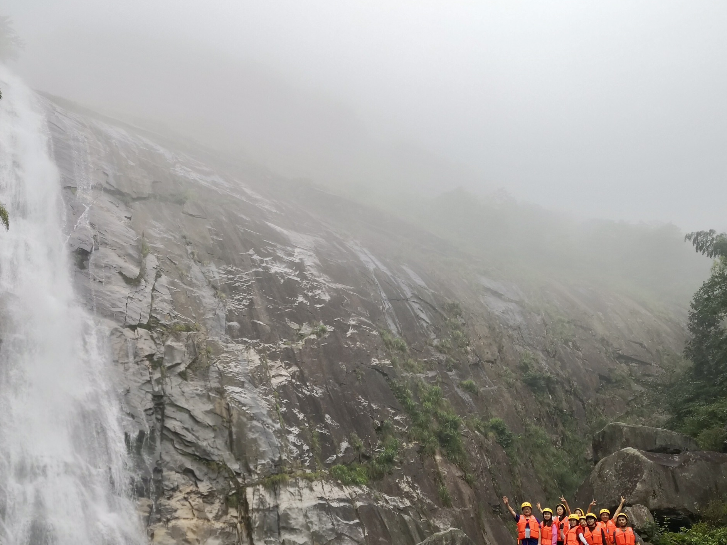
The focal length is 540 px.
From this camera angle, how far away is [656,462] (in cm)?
1337

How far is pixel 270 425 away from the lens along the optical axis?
793 inches

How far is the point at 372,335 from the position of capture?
88.7ft

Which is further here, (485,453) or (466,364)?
(466,364)

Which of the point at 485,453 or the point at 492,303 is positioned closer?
the point at 485,453

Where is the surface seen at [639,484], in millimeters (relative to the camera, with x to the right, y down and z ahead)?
(6790, 5206, 12986)

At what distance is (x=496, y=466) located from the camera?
23883 millimetres

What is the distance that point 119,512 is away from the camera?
15.9m

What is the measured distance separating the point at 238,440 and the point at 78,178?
17100 mm

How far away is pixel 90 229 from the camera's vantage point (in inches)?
962

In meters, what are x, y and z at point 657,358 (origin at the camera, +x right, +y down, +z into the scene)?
(20.05, 5.89, 35.97)

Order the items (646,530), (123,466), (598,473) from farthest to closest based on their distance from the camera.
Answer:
1. (123,466)
2. (598,473)
3. (646,530)

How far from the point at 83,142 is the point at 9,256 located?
13.6m

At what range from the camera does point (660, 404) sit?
2990 cm

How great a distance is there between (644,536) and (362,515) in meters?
9.96

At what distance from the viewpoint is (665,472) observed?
1310 cm

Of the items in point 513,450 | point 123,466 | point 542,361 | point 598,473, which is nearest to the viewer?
point 598,473

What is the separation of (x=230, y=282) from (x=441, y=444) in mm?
12084

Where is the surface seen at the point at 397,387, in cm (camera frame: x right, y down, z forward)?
(162, 529, 2487)

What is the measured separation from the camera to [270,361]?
22769 millimetres

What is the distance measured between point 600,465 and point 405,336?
49.4ft

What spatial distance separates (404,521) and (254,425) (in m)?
6.41

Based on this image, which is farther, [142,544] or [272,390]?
[272,390]
